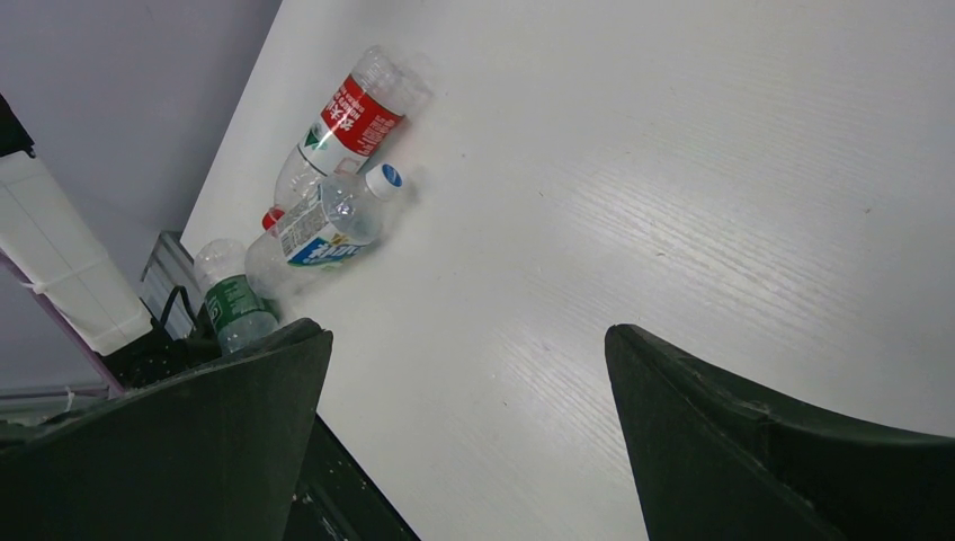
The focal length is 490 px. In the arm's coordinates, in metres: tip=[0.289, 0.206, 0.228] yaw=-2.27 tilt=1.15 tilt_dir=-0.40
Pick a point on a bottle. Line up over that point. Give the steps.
Bottle: pixel (329, 225)
Where the gripper would land: (647, 345)
Gap right in the image ≈ -0.259 m
Gap up in the image ≈ 0.108 m
Image right, in the arm's axes = (cos(yaw), sin(yaw)) = (cos(-2.27), sin(-2.27)) = (-0.644, -0.765)
Image up, in the arm's axes = (-sin(yaw), cos(yaw)) = (0.765, -0.644)
Move = gap right × image right + gap up × image up = -0.259 × (-0.644, -0.765) + 0.108 × (0.765, -0.644) = (0.249, 0.129) m
Goal = tip + move = (0.289, 0.206) + (0.249, 0.129) = (0.538, 0.335) m
Length of the move = √(0.249² + 0.129²) = 0.280 m
Lined up to begin with (within 0.02 m)? 0.280 ≥ 0.02, so no
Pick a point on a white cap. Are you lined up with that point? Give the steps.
White cap: pixel (383, 179)
Where the gripper would land: (647, 345)
Gap right in the image ≈ -0.209 m
Gap up in the image ≈ 0.147 m
Image right, in the arm's axes = (cos(yaw), sin(yaw)) = (cos(-2.27), sin(-2.27)) = (-0.644, -0.765)
Image up, in the arm's axes = (-sin(yaw), cos(yaw)) = (0.765, -0.644)
Move = gap right × image right + gap up × image up = -0.209 × (-0.644, -0.765) + 0.147 × (0.765, -0.644) = (0.247, 0.065) m
Goal = tip + move = (0.289, 0.206) + (0.247, 0.065) = (0.536, 0.271) m
Length of the move = √(0.247² + 0.065²) = 0.255 m
Lined up (within 0.02 m)? 0.255 ≥ 0.02, so no
